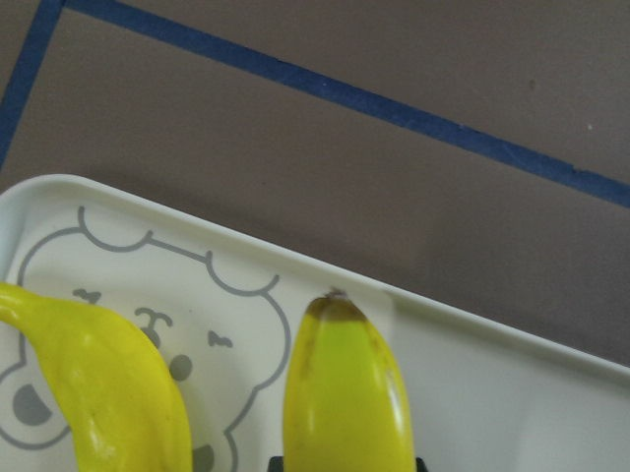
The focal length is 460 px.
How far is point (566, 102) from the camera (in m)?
0.199
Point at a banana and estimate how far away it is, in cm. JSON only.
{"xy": [346, 422], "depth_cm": 12.8}
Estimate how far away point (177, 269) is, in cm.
18.8
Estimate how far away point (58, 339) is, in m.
0.162
